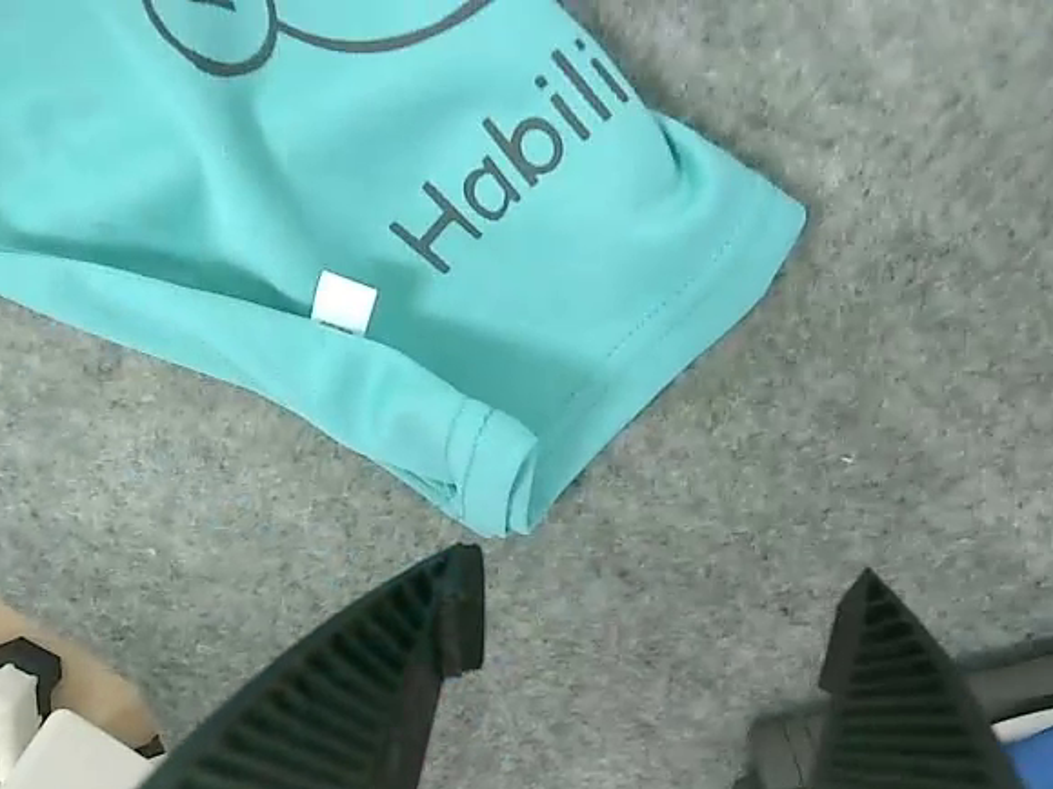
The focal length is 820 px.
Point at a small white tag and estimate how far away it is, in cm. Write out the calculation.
Pixel: (342, 300)
Edge pixels: (315, 294), (372, 314)
Span in the image = √((372 - 315)² + (314 - 294)²) = 60 px
Actual span ≈ 1.4 cm
Depth = focal length × actual span / span in the image = 820 × 1.4 / 60 = 19.1 cm
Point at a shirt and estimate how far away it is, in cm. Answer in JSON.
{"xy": [213, 202], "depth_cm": 19.7}
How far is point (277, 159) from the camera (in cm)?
19.2
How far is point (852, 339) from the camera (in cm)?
23.0
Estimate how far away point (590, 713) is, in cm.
27.1
